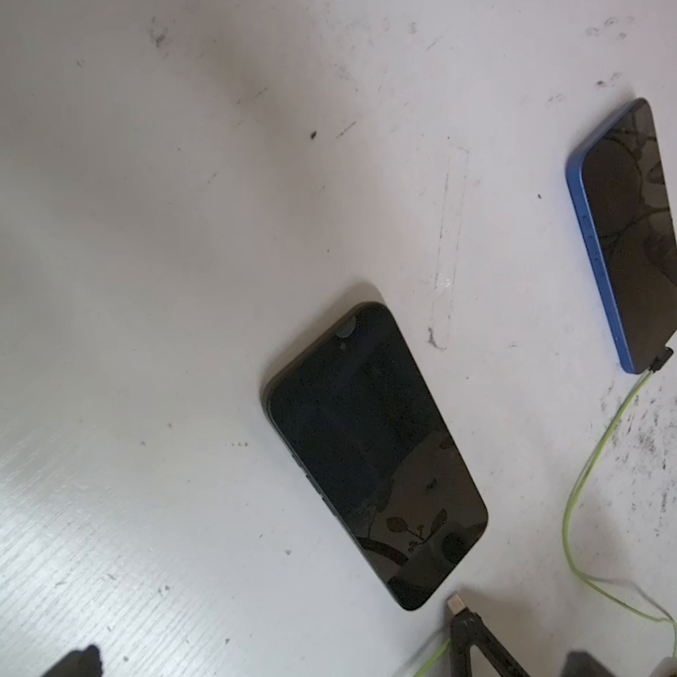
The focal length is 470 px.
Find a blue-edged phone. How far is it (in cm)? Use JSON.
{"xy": [616, 176], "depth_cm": 27.2}
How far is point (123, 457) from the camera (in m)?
0.176
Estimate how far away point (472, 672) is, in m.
0.278
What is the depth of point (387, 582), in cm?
23.9
